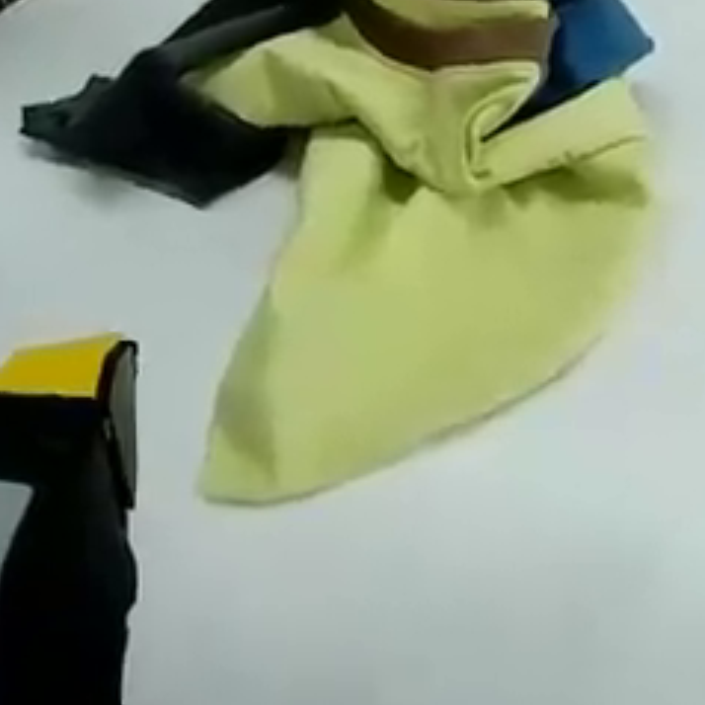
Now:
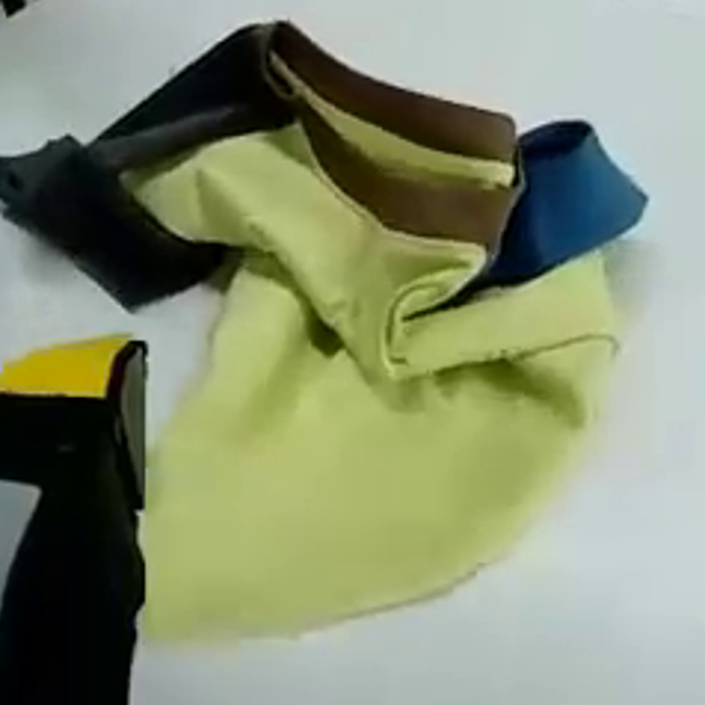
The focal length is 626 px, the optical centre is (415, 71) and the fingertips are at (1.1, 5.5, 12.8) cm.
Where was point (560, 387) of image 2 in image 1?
[617, 182]
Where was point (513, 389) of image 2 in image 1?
[574, 197]
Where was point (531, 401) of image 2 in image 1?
[592, 203]
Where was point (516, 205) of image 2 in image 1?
[555, 36]
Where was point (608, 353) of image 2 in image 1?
[651, 158]
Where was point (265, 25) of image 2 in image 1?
out of view
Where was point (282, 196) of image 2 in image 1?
[348, 65]
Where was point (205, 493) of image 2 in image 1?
[311, 337]
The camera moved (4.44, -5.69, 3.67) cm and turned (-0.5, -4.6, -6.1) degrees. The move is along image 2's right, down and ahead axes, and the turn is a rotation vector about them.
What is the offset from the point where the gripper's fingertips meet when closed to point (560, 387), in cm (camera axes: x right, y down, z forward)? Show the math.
Match in image 1: (617, 182)
Lens distortion: too large to triangulate
Estimated depth ≈ 18.9 cm
Right of the camera ≈ 4.9 cm
Down from the camera ≈ 10.7 cm
Offset = (right, down, depth) − fingertips = (4.9, 10.7, 18.9) − (1.1, 5.5, 12.8) = (3.8, 5.2, 6.1) cm
Between the fingers? no
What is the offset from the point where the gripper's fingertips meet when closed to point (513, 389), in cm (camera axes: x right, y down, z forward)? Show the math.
Match in image 1: (574, 197)
Lens distortion: too large to triangulate
Estimated depth ≈ 20.0 cm
Right of the camera ≈ 3.5 cm
Down from the camera ≈ 11.3 cm
Offset = (right, down, depth) − fingertips = (3.5, 11.3, 20.0) − (1.1, 5.5, 12.8) = (2.4, 5.8, 7.2) cm
Between the fingers? no
